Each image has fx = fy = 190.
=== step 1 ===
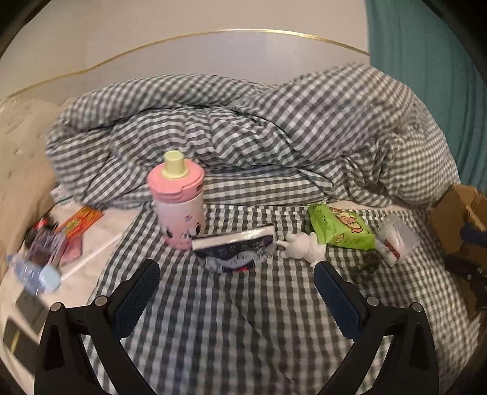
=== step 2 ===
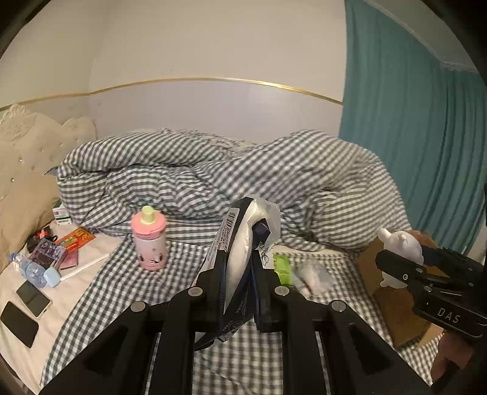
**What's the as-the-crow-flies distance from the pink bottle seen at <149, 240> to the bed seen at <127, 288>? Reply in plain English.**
Best guess: 5.0 inches.

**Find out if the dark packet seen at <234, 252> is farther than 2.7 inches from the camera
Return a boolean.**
true

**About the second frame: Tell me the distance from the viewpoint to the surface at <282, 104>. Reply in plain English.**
About 44.1 inches from the camera.

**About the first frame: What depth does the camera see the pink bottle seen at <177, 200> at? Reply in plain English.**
Approximately 9.6 inches.

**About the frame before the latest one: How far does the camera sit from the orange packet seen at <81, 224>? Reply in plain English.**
About 13.8 inches from the camera.

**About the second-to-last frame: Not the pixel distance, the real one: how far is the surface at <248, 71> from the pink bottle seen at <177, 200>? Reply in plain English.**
My estimate is 42.0 inches.

